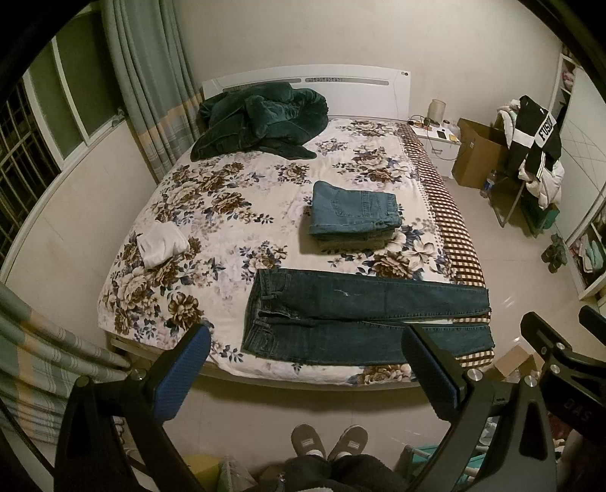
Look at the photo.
Estimate how far from the lens pixel <200, 115> is. I need it in cm. Answer in JSON.
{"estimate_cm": 157.8}

How far from the camera would you say the white cloth seen at <161, 244> is (cm)? Answer in JSON.
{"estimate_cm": 84.8}

How far would I have to move to get from pixel <188, 217> to the flowered bed seen at <227, 212> in a straight line (cm)? Answer in JSON.
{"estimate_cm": 20.6}

I need to know: is pixel <371, 97> over 90 cm from the camera? Answer in JSON.
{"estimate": true}

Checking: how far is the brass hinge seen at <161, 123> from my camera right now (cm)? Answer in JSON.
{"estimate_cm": null}

